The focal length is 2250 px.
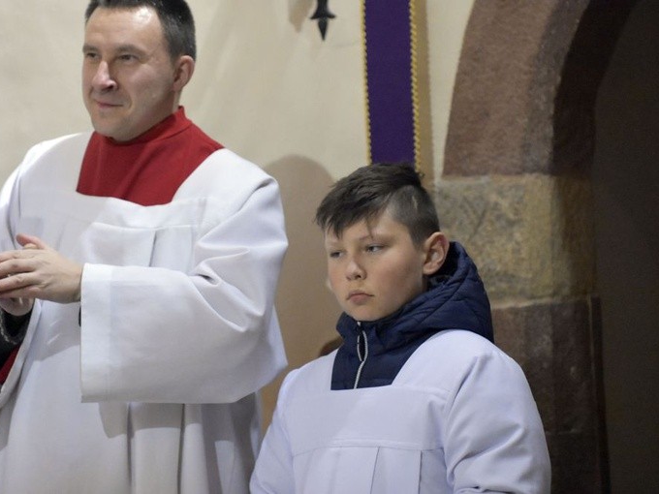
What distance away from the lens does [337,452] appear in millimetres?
5469

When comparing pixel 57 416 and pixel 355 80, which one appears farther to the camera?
pixel 355 80

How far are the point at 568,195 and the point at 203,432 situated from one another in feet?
5.80

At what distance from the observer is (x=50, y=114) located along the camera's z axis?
28.3 feet

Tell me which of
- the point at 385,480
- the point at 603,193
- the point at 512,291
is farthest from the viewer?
the point at 603,193

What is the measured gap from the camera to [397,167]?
6.01 meters

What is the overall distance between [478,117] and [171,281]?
73.5 inches

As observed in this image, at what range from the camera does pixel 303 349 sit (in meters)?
8.87

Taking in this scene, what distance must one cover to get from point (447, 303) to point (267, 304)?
1060 millimetres

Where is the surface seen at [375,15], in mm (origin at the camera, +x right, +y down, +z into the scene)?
(169, -847, 8243)

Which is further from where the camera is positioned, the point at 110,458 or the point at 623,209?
the point at 623,209

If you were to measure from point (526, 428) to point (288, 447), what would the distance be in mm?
960

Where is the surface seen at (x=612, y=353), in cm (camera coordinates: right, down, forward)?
(117, 44, 933)

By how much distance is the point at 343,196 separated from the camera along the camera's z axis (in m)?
5.81

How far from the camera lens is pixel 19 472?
21.1 feet

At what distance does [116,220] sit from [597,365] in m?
1.84

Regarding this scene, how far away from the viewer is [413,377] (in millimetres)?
5427

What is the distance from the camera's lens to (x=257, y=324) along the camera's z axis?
6390mm

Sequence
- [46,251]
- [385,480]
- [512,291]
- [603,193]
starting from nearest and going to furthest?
[385,480]
[46,251]
[512,291]
[603,193]

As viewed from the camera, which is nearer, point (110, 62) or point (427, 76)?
point (110, 62)

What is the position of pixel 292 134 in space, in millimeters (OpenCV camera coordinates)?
(-150, -453, 9023)

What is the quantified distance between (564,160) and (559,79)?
31 cm

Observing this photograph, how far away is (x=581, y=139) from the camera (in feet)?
25.1
